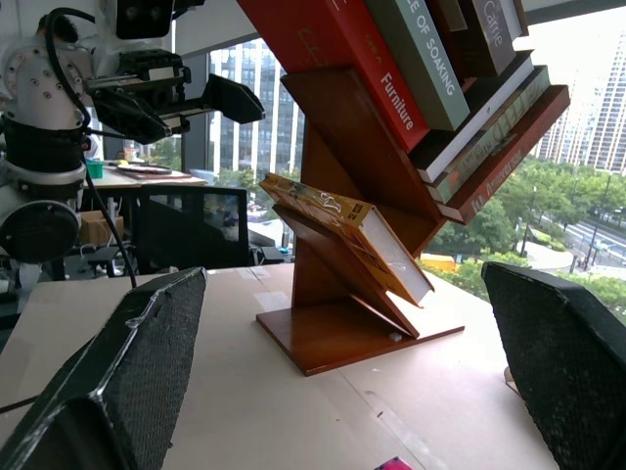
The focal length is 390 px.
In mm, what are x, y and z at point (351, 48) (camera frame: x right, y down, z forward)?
(41, -172, 352)

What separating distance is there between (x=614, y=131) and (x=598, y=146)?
4.3cm

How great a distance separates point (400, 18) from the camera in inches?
13.25

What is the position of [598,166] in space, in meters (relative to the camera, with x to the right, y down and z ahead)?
(0.707, -0.166, 0.925)

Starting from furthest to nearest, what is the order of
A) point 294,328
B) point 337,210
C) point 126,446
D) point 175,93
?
point 294,328 → point 337,210 → point 175,93 → point 126,446

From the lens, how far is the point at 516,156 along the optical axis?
1.389 feet

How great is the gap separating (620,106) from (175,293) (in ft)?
3.60

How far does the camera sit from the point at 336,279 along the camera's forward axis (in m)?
0.66

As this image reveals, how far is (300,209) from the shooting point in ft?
1.61

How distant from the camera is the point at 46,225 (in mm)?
363

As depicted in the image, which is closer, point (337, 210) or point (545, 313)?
point (545, 313)

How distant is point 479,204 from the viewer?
1.410ft

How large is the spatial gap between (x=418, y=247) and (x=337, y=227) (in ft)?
0.40

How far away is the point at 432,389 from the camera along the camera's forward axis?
1.483 ft

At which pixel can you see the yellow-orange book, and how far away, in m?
(343, 230), 0.427 m

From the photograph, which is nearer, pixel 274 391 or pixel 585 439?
pixel 585 439

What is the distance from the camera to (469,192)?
42.6 centimetres

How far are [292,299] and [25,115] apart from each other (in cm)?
43.0
